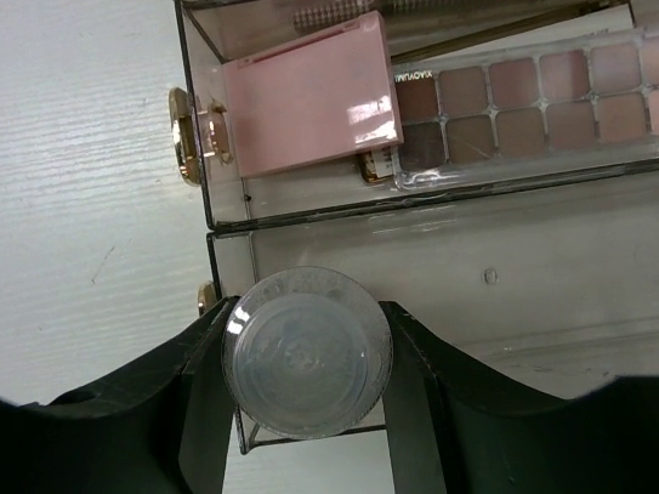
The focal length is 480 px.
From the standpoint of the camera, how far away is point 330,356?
4.39 inches

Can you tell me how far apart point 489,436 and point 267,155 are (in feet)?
0.542

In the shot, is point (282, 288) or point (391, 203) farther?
point (391, 203)

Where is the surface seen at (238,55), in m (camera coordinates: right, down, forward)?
(-0.040, -0.084, 0.206)

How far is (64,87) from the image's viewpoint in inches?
8.84

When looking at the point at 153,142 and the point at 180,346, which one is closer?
the point at 180,346

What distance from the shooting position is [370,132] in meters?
0.187

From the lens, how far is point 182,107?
180 mm

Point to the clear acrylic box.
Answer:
[200,107]

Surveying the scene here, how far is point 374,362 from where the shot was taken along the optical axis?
0.114m

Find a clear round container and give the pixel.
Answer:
(307, 350)

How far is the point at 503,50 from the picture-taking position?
0.661 ft

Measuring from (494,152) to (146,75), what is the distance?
0.537 feet

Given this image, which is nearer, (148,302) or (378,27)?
(378,27)

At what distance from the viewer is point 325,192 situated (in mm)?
222

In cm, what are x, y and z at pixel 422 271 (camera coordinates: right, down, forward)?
(4.3, 1.1, 22.4)

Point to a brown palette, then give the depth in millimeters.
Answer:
[530, 87], 200 millimeters

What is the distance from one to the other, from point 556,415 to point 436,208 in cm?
18.5

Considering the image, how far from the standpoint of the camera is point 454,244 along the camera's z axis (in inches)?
8.80

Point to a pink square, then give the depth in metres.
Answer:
(306,94), 0.194 metres

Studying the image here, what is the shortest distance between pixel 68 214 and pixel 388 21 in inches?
6.96
